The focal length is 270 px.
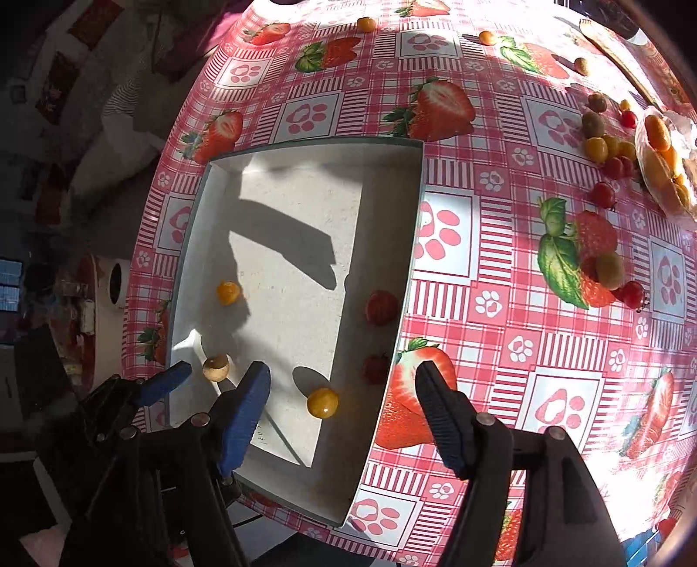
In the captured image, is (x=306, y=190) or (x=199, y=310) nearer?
(x=306, y=190)

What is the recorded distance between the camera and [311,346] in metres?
0.21

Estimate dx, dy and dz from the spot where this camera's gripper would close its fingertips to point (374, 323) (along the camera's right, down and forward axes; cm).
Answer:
(2.1, -1.9, 5.0)

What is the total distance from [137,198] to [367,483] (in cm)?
164.2

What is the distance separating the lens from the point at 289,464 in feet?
0.68

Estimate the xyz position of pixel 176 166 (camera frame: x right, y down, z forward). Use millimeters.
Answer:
(-201, -159, 252)

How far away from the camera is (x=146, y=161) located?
3.373ft

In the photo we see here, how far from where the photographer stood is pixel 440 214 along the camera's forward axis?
7.24 inches

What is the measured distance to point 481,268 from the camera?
0.17m

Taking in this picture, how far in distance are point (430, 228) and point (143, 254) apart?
0.957ft

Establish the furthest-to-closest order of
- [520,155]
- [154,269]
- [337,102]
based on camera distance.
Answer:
1. [154,269]
2. [337,102]
3. [520,155]

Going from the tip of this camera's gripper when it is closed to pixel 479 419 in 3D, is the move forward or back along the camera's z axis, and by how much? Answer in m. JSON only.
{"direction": "back", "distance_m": 0.055}

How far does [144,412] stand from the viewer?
25.0cm

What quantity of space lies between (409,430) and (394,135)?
242mm

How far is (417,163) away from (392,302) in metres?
0.11

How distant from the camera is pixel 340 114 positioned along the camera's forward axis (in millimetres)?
221

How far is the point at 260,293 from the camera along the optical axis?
22.7 cm

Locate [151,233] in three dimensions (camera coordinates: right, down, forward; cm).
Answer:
(-21.7, -7.3, 24.4)

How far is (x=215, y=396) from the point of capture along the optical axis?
0.787 feet

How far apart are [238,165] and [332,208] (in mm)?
117

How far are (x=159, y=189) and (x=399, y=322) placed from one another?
29.4cm

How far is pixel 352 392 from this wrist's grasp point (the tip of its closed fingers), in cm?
7.3

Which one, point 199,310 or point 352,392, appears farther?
point 199,310

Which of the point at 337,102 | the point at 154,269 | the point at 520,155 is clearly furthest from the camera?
the point at 154,269

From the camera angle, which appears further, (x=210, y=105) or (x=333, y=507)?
(x=210, y=105)

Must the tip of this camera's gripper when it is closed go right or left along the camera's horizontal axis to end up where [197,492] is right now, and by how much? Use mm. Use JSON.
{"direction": "left", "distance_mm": 37}

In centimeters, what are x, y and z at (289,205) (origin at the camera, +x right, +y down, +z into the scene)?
(-4.6, -8.1, 22.5)
